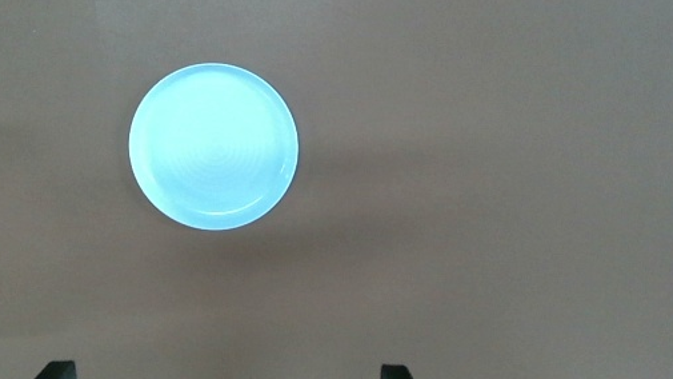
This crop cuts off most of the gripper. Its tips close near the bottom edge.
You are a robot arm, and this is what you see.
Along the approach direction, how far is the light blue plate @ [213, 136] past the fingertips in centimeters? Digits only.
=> 42.1
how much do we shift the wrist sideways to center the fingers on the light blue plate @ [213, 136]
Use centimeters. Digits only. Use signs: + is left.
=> +4.6
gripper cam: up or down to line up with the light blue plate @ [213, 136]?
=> up
